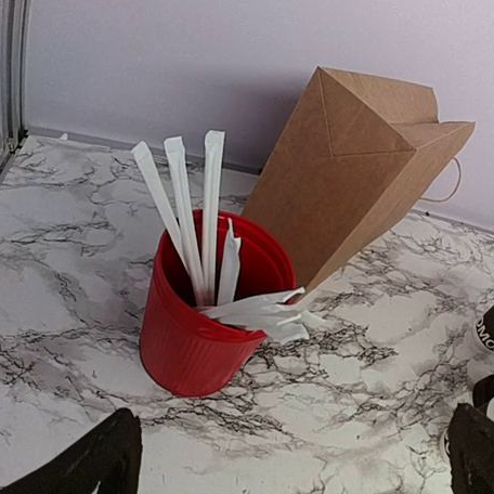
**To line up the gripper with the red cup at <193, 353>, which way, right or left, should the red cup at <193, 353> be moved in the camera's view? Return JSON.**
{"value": "right"}

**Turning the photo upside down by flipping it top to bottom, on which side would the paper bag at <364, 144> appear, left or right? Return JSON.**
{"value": "right"}

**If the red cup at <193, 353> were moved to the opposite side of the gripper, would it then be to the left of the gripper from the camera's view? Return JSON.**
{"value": "no"}

